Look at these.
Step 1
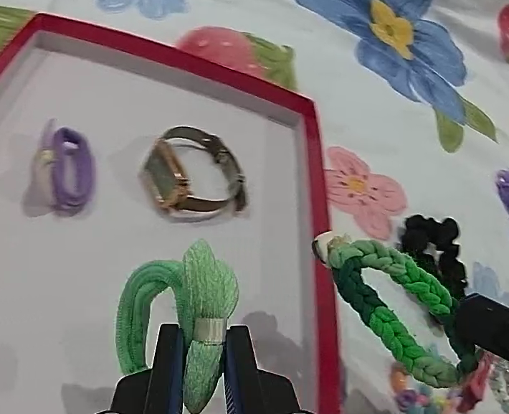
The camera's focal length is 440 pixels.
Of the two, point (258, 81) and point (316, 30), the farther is point (316, 30).
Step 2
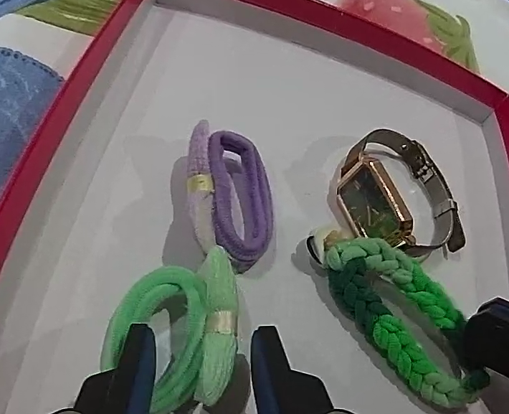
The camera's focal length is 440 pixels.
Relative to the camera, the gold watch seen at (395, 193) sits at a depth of 158 mm.
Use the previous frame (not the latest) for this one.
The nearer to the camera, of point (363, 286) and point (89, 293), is point (363, 286).
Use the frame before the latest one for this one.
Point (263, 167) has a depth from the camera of 296 mm.
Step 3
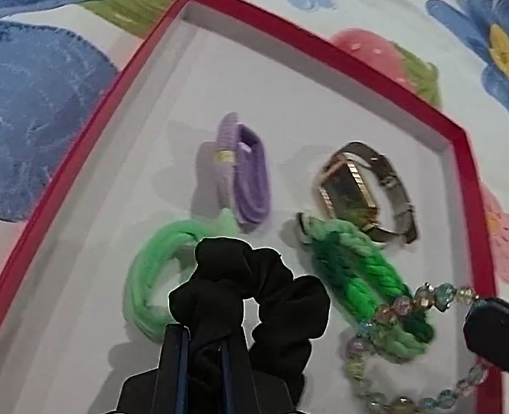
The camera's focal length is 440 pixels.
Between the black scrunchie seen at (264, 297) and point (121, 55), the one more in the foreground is the black scrunchie seen at (264, 297).
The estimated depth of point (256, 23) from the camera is 258 mm.
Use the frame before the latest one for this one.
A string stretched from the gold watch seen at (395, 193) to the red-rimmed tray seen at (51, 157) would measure 122 mm.
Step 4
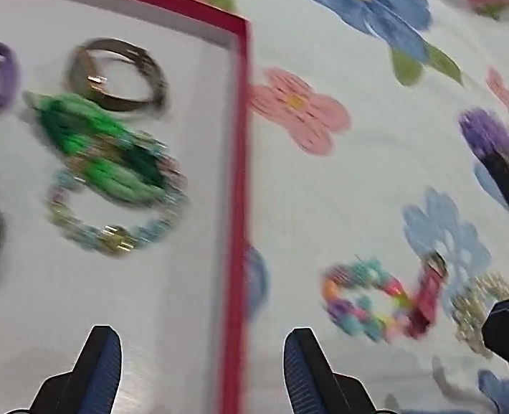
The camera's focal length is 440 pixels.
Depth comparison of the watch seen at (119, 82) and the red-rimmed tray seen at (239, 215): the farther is the watch.
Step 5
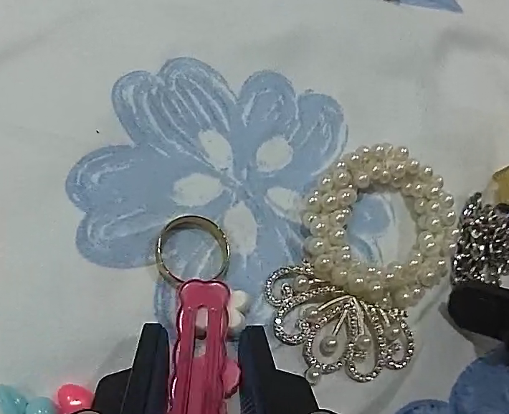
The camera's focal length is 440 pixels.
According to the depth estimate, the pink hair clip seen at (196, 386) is 106 mm from the camera.
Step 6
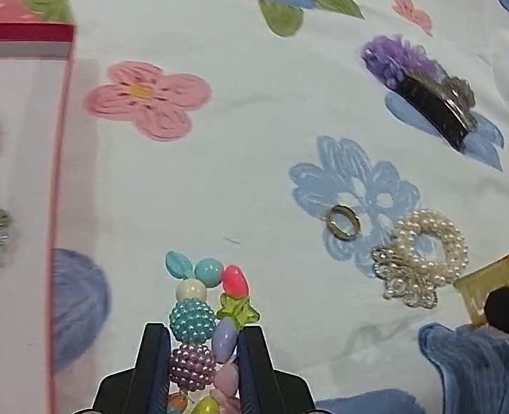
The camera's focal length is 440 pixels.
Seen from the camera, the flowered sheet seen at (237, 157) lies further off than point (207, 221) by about 39 mm.
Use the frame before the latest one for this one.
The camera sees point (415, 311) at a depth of 141 mm.
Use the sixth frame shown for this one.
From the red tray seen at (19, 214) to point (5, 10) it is 201 mm.
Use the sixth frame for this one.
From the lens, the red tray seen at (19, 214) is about 199 mm away.
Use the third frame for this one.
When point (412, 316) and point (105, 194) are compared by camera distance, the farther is point (412, 316).
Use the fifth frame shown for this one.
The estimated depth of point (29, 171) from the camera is 133 mm.
